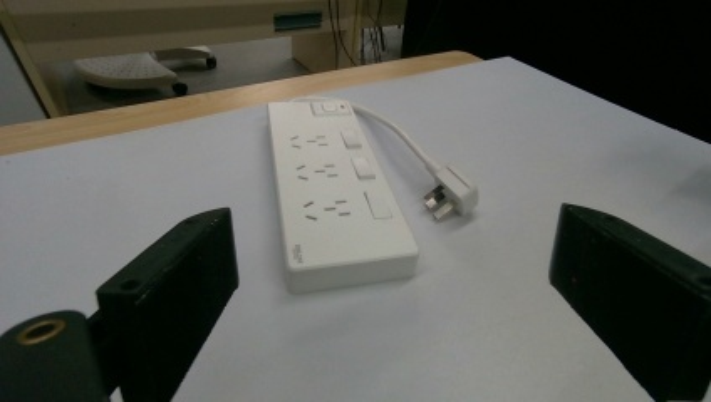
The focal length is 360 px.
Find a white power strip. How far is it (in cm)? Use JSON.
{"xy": [349, 240], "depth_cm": 23.6}
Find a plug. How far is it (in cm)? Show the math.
Position in the image: (453, 196)
Opposite edges: (425, 196), (474, 187)
Apparent size = √((474 - 425)² + (196 - 187)²) = 50 px
Physical size ≈ 3.9 cm
Distance from the camera = focal length · physical size / apparent size = 360 · 3.9 / 50 = 28.1 cm
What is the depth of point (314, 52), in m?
1.891
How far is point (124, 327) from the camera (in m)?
0.062
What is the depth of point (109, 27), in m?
1.145
